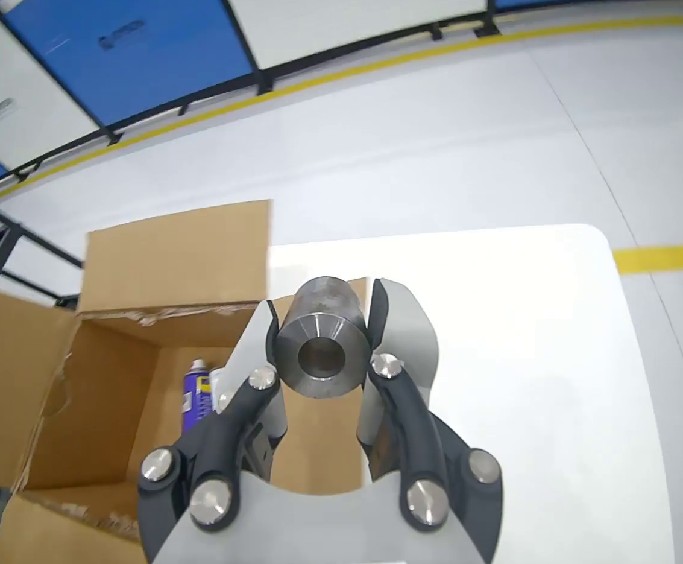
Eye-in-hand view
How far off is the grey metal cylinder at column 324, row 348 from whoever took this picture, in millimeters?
The grey metal cylinder at column 324, row 348 sits about 108 mm away.
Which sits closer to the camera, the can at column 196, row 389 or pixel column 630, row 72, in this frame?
The can at column 196, row 389 is closest.
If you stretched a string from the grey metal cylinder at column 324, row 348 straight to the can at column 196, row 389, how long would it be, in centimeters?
Around 39.3 cm.
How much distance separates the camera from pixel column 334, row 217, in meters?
1.396 m from the camera.
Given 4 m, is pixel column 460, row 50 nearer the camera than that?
Yes
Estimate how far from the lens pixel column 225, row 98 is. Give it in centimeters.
215.8 cm from the camera.
